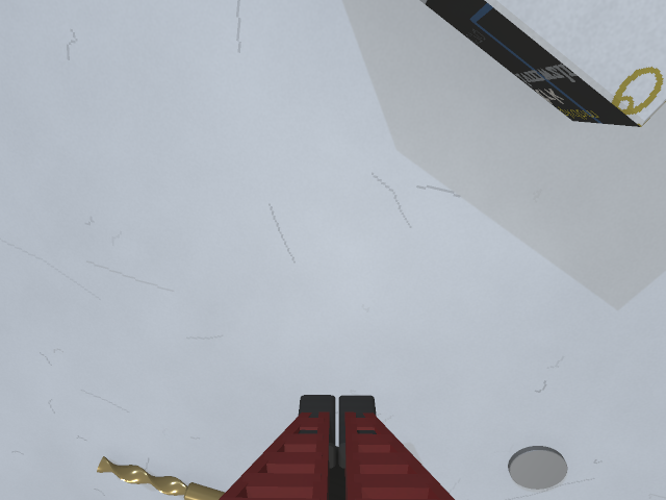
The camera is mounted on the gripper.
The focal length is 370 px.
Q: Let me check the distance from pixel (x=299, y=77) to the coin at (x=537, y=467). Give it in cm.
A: Roughly 14.8cm
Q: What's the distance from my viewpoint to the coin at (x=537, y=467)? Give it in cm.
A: Roughly 13.0cm
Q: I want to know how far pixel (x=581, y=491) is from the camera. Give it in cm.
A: Roughly 13.4cm
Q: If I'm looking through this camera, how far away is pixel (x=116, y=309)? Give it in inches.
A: Roughly 5.0in
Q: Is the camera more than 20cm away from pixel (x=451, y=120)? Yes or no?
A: No
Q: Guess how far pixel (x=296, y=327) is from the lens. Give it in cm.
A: Roughly 12.3cm
